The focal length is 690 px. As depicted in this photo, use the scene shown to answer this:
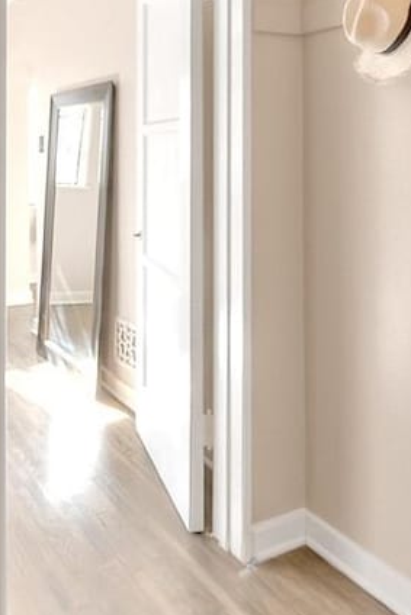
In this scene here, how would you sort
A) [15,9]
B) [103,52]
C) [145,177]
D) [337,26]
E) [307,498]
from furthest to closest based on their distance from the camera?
[15,9]
[103,52]
[145,177]
[307,498]
[337,26]

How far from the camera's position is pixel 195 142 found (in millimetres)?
2294

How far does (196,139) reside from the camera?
7.52ft

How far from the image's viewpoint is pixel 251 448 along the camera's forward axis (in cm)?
233

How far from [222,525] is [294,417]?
1.42 ft

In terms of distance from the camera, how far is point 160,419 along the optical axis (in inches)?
110

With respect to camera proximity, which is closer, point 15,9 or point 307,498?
point 307,498

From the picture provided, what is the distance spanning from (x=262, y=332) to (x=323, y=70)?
86 cm

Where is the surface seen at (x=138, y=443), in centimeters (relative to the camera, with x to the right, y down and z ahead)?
(-31, 60, 320)

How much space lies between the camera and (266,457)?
93.2 inches

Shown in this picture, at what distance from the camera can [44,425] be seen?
10.9ft

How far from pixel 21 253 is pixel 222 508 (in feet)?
14.2

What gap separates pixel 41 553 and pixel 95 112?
239 cm

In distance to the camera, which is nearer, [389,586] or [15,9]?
[389,586]

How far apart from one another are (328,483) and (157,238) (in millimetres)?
1121

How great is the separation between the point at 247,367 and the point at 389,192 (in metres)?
0.70

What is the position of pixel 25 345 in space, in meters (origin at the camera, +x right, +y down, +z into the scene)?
(-1.22, 0.25, 4.62)

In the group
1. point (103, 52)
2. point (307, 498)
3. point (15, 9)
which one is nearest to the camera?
point (307, 498)

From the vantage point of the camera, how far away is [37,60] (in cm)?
484

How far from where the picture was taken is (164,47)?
260 cm

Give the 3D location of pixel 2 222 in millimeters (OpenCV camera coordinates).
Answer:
(-510, -214, 1673)

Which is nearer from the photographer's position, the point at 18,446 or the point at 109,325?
the point at 18,446

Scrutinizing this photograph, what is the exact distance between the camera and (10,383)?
3.88 metres
